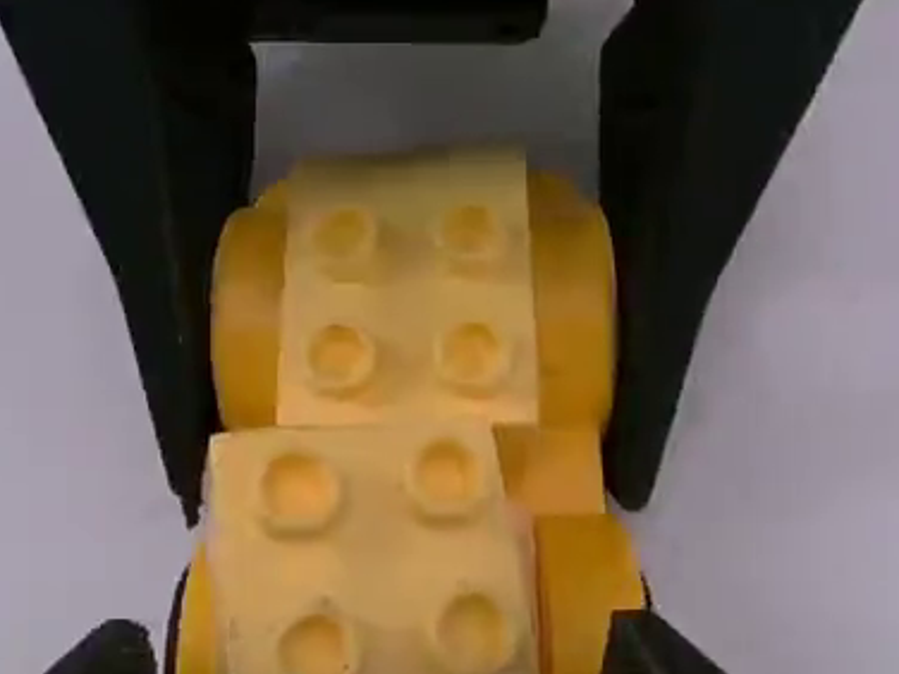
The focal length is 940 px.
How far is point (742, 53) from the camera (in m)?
0.10
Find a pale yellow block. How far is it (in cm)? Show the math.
Position in the image: (369, 558)
Endpoints: (226, 666), (536, 640)
Apparent size = √((536 − 226)² + (666 − 640)²) = 311 px
Actual size ≈ 3.2 cm
Distance from the camera = focal length × actual size / apparent size = 940 × 3.2 / 311 = 9.7 cm
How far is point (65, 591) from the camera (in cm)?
14.8
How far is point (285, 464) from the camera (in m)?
0.10
